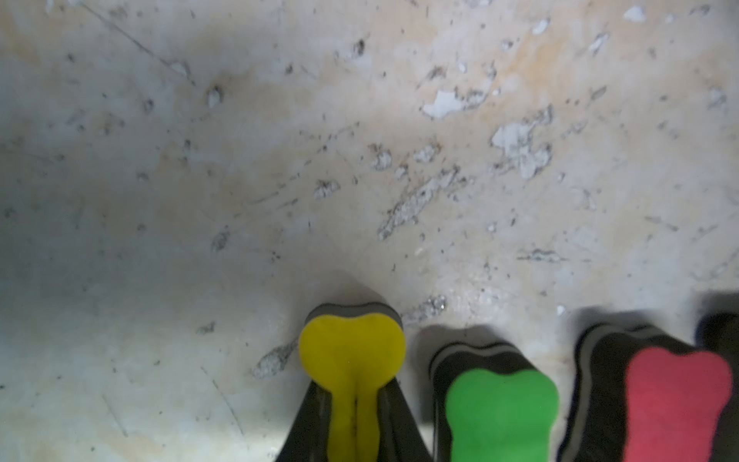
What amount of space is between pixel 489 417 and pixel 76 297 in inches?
6.42

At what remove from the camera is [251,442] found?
0.111 meters

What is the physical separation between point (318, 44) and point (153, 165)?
0.076m

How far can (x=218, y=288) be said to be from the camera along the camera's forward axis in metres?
0.104

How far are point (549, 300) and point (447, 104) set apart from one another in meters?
0.084

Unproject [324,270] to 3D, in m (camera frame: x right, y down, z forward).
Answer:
(-0.013, 0.014, 0.103)

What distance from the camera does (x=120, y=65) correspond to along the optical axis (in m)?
0.095

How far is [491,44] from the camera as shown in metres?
0.095

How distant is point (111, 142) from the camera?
98 millimetres

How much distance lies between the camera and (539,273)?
103 millimetres

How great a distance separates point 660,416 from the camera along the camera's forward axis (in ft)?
0.293

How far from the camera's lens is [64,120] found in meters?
0.097

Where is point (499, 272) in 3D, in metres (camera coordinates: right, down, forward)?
(0.057, 0.015, 0.103)

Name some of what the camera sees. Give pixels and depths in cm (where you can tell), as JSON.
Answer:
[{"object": "red eraser", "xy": [676, 399]}, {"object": "green eraser", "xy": [499, 409], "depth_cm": 8.6}, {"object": "yellow eraser", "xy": [351, 351]}]

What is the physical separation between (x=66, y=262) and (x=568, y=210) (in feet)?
0.658
